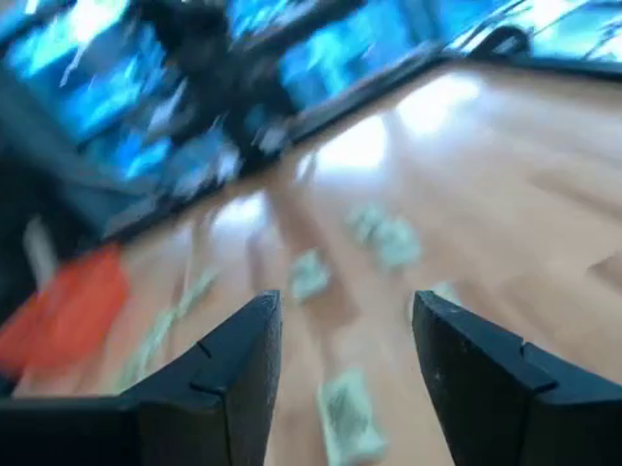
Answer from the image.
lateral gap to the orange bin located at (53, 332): left by 11.2in
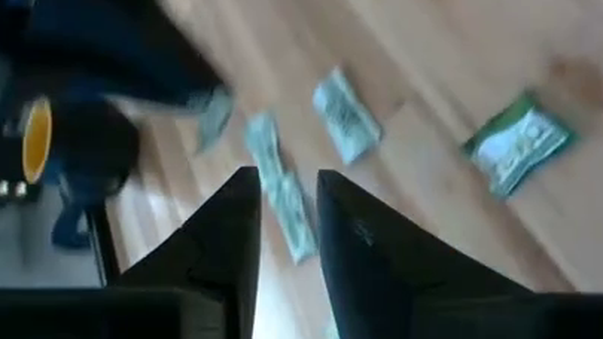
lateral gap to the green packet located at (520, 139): right by 4.8in
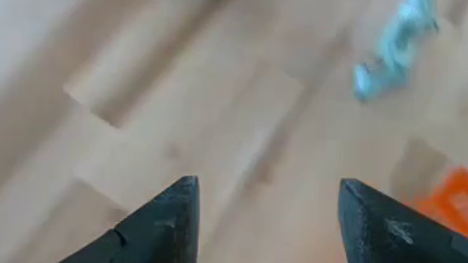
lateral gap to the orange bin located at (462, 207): right by 5.3in
